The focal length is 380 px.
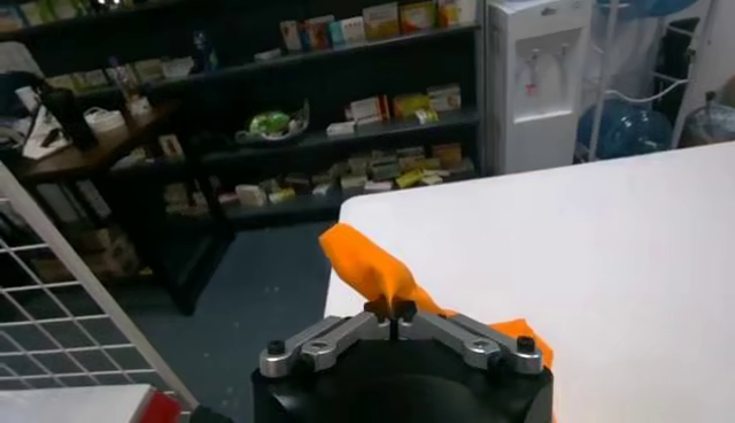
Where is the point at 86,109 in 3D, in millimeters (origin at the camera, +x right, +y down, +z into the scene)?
(-1302, -482, 1710)

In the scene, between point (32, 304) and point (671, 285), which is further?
point (32, 304)

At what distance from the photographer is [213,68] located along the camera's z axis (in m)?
1.658

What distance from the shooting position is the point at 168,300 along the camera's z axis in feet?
5.625

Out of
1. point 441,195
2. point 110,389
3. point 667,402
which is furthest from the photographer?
point 441,195

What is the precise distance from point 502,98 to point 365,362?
63.06 inches

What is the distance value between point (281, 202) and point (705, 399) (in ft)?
6.186

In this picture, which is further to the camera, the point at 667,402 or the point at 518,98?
the point at 518,98

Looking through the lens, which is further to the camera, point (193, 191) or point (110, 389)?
point (193, 191)

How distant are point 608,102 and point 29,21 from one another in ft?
8.424

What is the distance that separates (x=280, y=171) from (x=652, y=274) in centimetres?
189.0

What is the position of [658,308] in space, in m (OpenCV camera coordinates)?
(0.297, 0.096, 0.385)

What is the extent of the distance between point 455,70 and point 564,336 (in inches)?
64.50

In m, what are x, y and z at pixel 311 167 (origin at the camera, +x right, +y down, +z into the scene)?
(-0.326, -0.263, 2.080)

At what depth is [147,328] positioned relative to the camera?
62.96 inches

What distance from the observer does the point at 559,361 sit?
360 millimetres

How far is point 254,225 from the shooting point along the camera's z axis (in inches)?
82.69

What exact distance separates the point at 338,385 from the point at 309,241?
1765 millimetres

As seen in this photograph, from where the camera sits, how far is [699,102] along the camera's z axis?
1.744m

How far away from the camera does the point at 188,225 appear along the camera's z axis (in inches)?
80.21

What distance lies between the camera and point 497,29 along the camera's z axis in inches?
57.61

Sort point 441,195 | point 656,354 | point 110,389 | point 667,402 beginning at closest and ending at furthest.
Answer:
point 667,402
point 656,354
point 110,389
point 441,195

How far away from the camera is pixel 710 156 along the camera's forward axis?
570 mm
